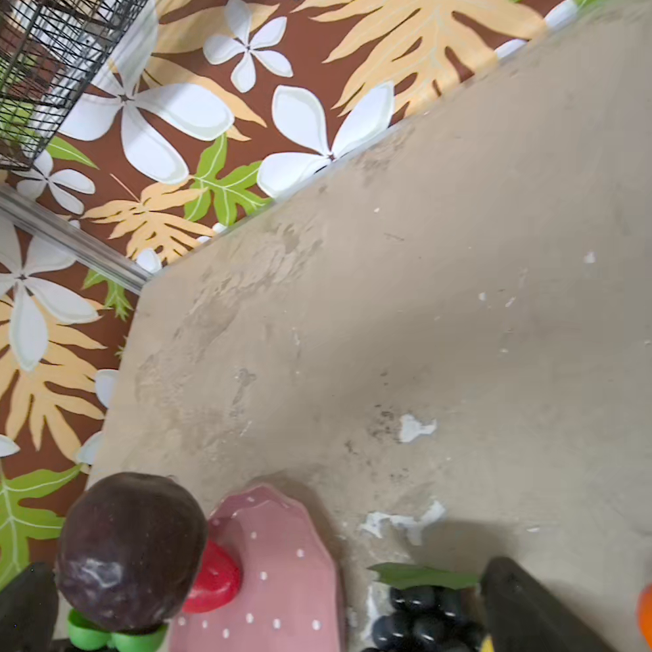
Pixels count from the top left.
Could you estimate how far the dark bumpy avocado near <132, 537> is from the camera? Around 6.6 in.
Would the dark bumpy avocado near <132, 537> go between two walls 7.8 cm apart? Yes.
